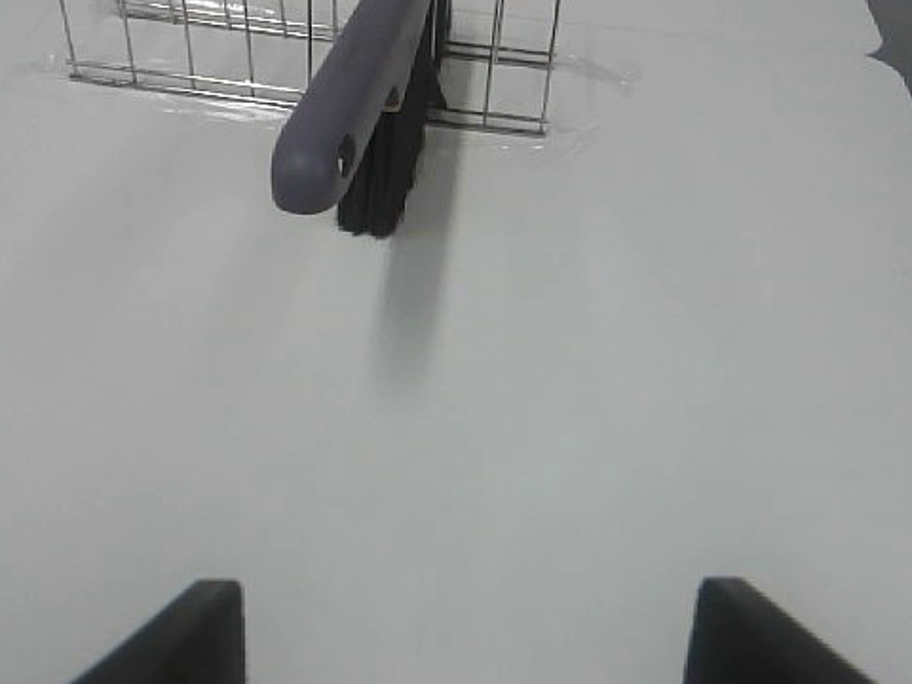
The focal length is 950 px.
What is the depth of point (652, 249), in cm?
54.1
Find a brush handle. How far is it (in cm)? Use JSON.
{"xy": [360, 82], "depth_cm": 40.9}
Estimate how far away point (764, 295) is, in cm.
52.3
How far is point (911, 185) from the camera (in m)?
0.60
